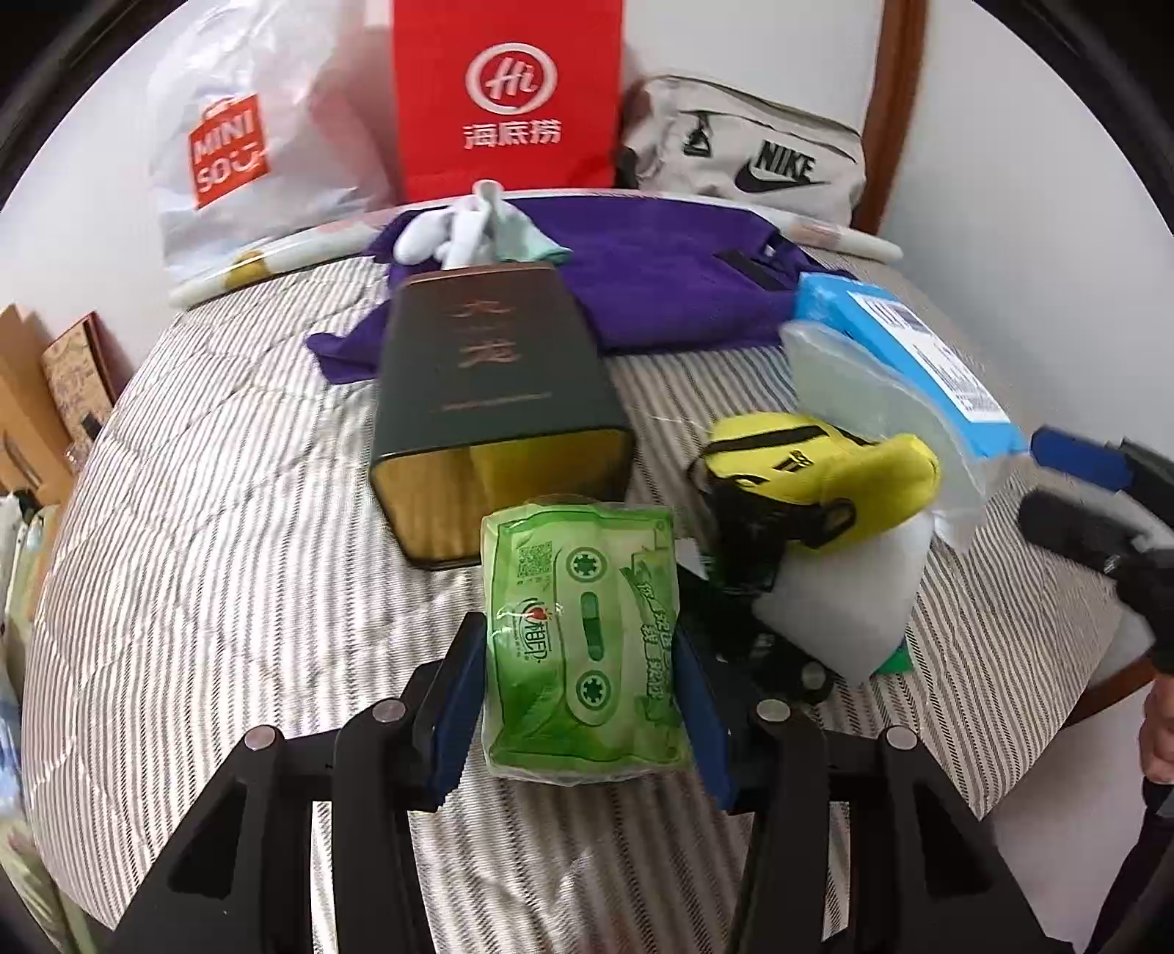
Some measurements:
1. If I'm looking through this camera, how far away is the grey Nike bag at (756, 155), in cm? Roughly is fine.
36 cm.
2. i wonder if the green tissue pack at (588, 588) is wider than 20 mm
Yes.
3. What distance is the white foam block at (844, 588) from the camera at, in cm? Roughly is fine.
12 cm.
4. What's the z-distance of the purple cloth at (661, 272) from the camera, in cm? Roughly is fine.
31 cm.
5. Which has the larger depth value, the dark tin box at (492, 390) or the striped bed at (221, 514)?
The striped bed.
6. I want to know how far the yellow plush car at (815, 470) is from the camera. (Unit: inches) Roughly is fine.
5 in.
